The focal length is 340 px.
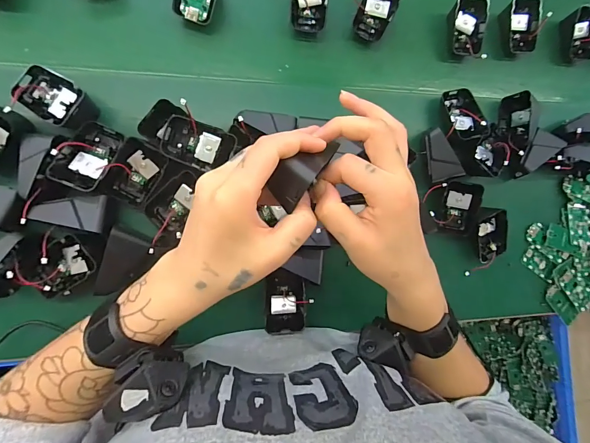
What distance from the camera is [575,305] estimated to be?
446mm

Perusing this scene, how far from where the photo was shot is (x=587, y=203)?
0.437 meters

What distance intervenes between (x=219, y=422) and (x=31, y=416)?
158 mm

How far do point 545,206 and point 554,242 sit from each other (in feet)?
0.168

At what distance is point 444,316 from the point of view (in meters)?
0.288

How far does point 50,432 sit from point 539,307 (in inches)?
21.57

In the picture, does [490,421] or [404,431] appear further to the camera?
[490,421]

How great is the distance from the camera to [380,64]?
42.1 cm

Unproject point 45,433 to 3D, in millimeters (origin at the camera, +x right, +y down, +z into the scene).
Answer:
(-175, 148, 274)

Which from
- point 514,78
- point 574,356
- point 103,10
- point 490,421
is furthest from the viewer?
point 574,356

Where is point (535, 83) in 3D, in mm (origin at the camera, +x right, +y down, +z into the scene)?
(352, -201, 446)

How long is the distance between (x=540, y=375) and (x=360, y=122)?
830mm

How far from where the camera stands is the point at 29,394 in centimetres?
28.1

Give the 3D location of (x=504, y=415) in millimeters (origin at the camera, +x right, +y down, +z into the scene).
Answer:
(180, 164, 286)

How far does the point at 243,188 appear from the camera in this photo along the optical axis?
209 millimetres

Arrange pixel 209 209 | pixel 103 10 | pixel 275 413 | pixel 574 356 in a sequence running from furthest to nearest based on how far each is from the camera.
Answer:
pixel 574 356
pixel 103 10
pixel 275 413
pixel 209 209

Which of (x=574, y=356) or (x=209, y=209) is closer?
(x=209, y=209)

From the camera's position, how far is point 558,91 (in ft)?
1.515

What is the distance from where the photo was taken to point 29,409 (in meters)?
0.280

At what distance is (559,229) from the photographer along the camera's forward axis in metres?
0.433

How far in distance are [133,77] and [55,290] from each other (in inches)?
9.19

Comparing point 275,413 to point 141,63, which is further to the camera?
point 141,63

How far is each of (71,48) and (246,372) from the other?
0.388 meters
